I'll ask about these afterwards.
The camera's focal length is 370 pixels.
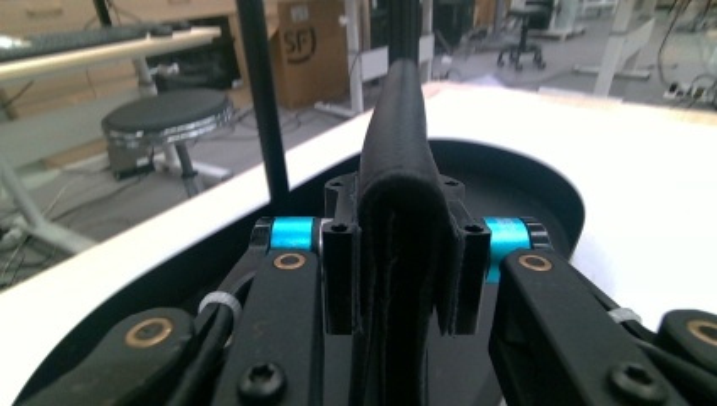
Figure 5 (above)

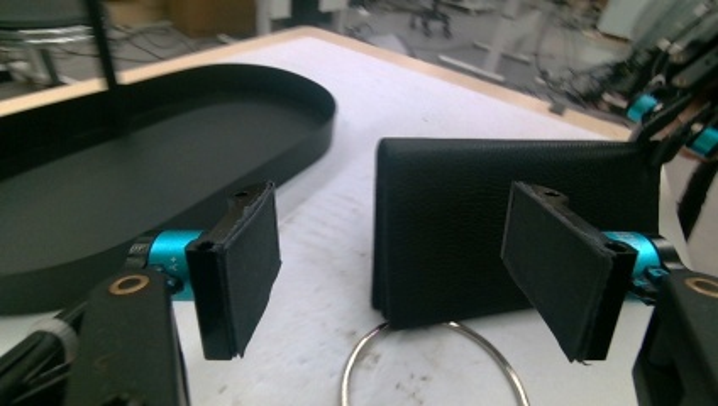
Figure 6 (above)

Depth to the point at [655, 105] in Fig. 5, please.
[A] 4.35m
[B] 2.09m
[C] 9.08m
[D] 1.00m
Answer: B
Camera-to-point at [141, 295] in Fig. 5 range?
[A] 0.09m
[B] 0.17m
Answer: B
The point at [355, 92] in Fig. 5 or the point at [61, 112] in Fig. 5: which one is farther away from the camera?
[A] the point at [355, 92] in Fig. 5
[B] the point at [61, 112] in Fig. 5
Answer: A
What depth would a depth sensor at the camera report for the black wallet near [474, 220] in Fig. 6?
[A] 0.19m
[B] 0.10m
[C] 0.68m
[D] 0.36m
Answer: A
